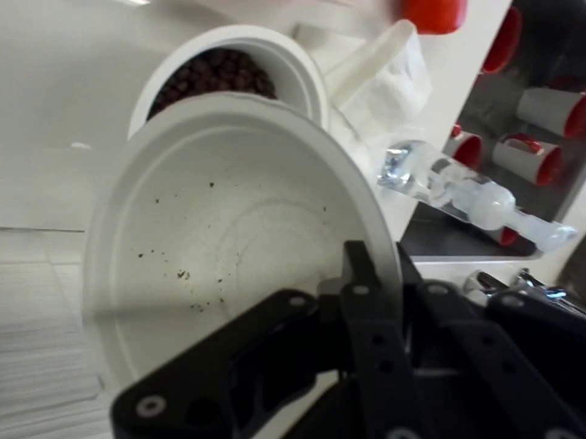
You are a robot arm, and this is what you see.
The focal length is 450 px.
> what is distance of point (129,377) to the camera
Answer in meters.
0.199 m.
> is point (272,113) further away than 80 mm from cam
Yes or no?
Yes.
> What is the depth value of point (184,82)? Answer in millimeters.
288 mm.
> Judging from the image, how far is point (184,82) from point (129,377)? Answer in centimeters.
18.2 cm.
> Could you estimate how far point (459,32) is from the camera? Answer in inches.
18.4 in.
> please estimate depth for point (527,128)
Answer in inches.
37.4 in.
